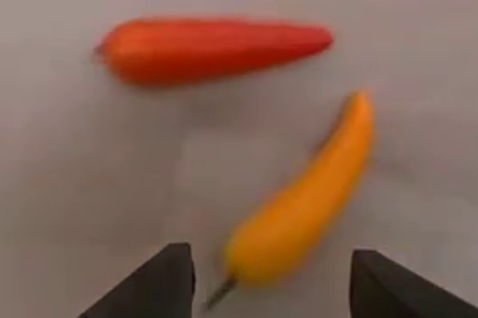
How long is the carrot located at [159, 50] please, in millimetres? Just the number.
52
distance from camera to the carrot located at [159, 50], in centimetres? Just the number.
12.9
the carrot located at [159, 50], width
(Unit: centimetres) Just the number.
1.3
